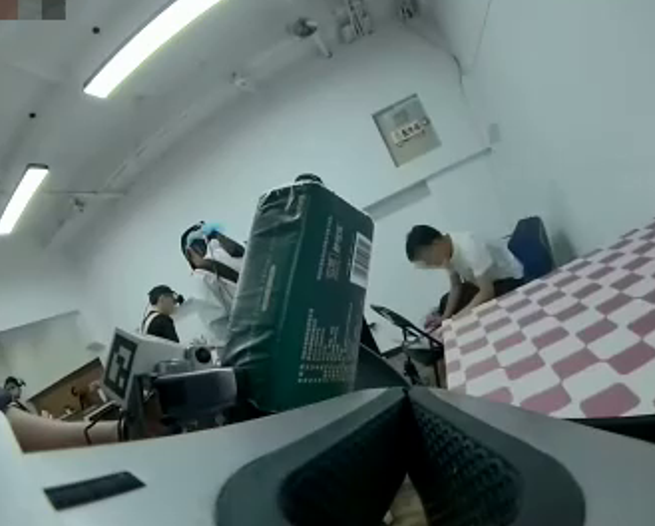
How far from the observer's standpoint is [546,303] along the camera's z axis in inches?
27.14

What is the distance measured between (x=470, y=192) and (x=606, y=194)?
4.915ft

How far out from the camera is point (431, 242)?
1.819m

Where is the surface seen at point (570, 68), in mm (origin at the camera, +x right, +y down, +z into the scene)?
(996, -849, 858)

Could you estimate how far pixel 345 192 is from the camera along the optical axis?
2.875 meters

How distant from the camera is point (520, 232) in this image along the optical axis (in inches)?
75.35

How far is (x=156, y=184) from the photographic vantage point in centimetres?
361.9

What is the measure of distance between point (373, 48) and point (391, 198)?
5.081 ft

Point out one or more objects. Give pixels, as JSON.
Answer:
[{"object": "packet", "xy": [297, 297]}]

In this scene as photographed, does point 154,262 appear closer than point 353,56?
No

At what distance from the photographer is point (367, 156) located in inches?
108.46

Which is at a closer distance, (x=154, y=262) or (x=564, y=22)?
(x=564, y=22)

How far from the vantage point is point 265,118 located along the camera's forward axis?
3045mm

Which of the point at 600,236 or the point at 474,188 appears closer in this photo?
the point at 600,236

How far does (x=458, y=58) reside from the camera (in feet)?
6.712

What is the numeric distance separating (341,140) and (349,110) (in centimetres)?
31.0

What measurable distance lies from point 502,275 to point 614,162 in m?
0.989

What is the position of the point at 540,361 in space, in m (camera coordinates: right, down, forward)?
(0.404, 0.205, 0.480)
